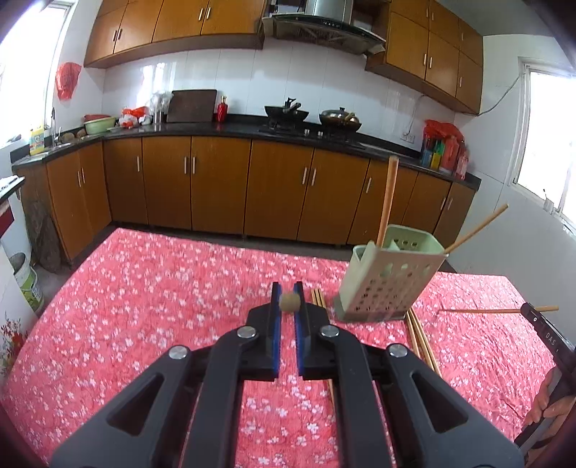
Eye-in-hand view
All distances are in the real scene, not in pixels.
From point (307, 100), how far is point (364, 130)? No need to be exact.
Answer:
I'd say 0.6 metres.
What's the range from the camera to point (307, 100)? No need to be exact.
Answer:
1.6 metres, roughly.
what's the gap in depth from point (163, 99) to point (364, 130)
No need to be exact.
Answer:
Looks like 0.3 metres.
